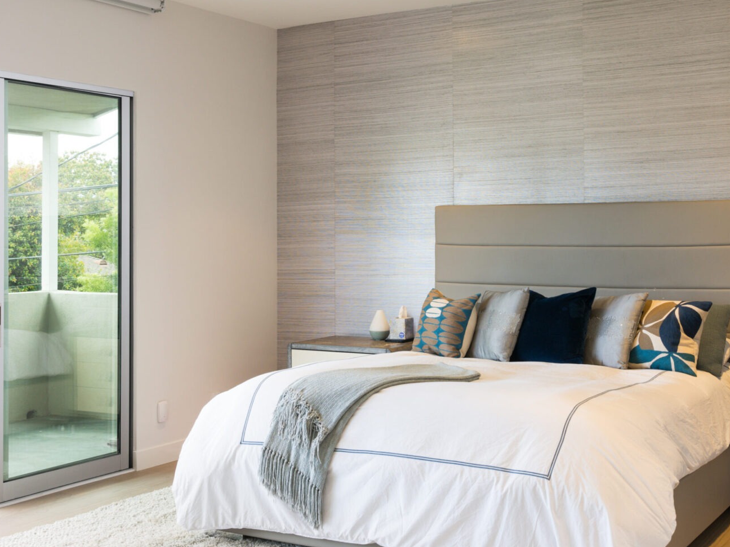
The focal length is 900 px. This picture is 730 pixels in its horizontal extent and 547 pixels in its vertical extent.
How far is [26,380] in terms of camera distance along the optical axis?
14.4ft

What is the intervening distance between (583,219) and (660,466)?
6.28ft

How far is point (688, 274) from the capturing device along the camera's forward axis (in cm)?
440

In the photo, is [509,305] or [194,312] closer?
[509,305]

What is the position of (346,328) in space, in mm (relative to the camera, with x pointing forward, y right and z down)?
(5594, -117, 343)

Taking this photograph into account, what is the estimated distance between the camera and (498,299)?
444 centimetres

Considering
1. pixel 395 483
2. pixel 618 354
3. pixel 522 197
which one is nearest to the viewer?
pixel 395 483

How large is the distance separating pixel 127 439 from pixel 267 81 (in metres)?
2.38

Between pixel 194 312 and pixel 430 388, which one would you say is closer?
pixel 430 388

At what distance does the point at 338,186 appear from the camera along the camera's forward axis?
560 centimetres

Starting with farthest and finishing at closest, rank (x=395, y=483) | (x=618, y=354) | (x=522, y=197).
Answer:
(x=522, y=197) > (x=618, y=354) > (x=395, y=483)

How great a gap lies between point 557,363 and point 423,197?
1572 mm

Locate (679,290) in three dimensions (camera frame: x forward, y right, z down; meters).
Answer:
(4.43, 1.55, 0.08)

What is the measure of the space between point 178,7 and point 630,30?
2.50 meters

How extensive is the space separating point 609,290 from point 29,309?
290cm

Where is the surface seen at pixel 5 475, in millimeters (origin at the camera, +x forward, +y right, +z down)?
(4276, -1691, 950)

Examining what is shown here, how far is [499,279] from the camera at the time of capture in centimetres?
491

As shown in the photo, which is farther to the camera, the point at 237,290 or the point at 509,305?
the point at 237,290

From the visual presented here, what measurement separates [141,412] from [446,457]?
2.39m

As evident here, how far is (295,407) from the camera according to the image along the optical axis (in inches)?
132

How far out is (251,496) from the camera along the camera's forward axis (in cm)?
338

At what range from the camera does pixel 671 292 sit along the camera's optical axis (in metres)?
4.44

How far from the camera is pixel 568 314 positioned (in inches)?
165
